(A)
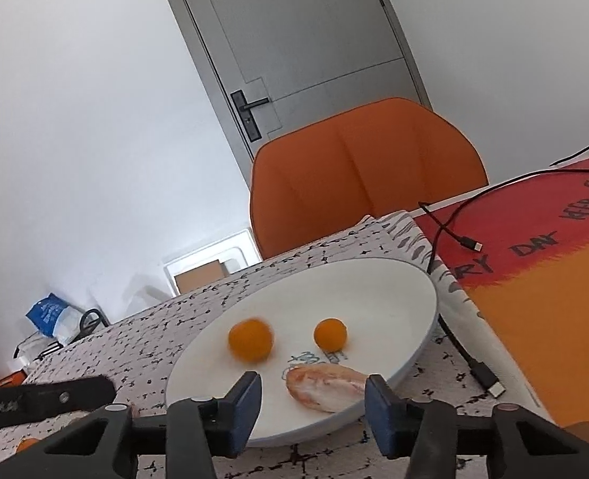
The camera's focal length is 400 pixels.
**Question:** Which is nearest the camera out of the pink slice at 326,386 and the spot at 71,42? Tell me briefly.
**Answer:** The pink slice at 326,386 is the nearer one.

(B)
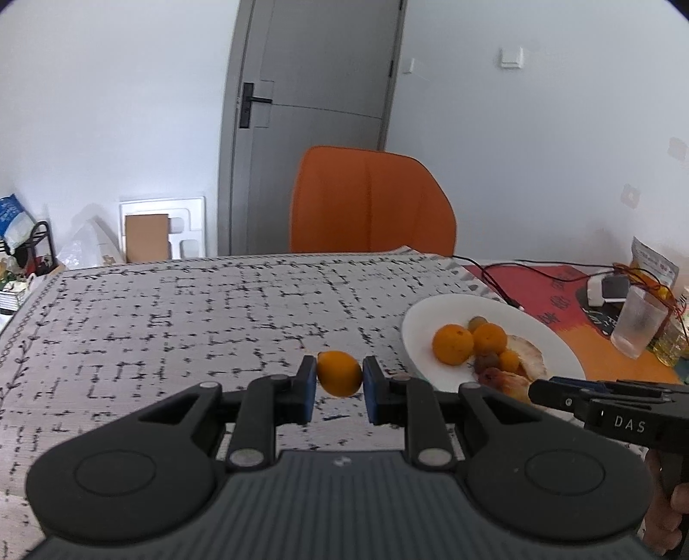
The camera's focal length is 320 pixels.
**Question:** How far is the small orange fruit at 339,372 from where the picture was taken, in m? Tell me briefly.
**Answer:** 0.13 metres from the camera.

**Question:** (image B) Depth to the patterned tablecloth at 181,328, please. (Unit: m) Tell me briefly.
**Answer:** It's roughly 0.29 metres from the lens.

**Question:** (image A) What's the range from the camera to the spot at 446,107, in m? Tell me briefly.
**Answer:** About 1.47 metres.

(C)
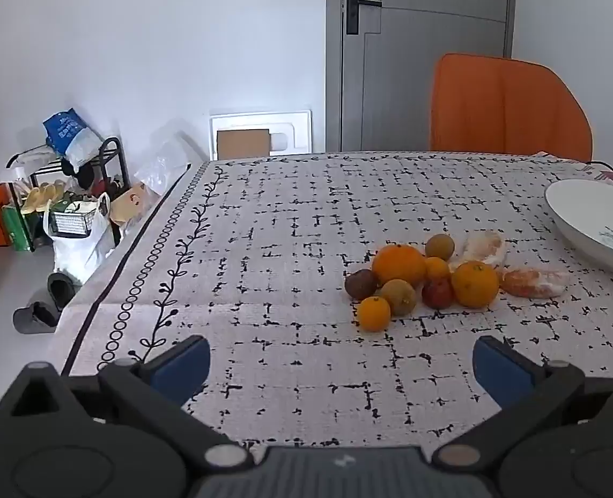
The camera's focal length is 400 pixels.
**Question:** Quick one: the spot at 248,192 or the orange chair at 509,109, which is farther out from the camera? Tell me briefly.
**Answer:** The orange chair at 509,109.

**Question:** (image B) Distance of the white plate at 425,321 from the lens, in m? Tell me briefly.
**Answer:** It's 0.32 metres away.

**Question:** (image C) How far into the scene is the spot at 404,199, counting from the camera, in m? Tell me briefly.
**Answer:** Approximately 0.45 metres.

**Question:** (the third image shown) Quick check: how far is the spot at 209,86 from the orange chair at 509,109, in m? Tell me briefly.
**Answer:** 1.31 metres

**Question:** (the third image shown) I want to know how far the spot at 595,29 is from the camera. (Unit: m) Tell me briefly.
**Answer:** 0.95 metres or so.

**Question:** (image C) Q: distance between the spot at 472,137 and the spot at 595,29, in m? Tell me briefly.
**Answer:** Best guess: 0.82 metres.

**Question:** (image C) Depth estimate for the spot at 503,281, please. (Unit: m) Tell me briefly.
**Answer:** About 0.31 metres.

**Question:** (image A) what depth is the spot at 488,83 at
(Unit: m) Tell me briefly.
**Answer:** About 1.05 metres.

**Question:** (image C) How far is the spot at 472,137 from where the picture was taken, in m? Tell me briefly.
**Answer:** 0.80 metres, roughly.

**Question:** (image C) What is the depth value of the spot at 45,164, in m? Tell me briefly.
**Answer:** I'd estimate 1.65 metres.

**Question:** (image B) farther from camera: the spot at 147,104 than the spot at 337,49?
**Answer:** no

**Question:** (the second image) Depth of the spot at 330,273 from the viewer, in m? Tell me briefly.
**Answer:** Estimated at 0.45 metres.

